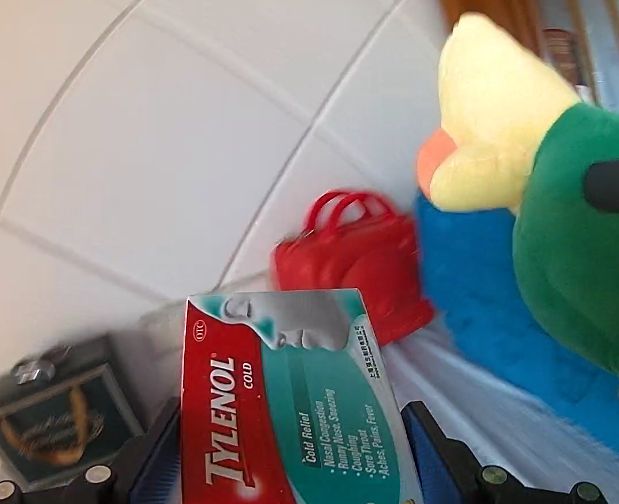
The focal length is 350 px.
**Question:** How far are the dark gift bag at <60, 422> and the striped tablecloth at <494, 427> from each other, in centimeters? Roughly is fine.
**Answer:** 63 centimeters

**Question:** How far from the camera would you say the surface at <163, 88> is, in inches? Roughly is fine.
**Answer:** 20 inches

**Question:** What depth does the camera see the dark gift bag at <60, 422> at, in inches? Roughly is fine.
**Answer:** 15 inches

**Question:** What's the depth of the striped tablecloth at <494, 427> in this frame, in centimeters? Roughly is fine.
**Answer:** 40 centimeters

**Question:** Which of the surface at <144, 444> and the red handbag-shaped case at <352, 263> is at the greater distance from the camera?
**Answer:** The red handbag-shaped case at <352, 263>

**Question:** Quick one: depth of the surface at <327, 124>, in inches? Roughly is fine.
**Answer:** 27 inches

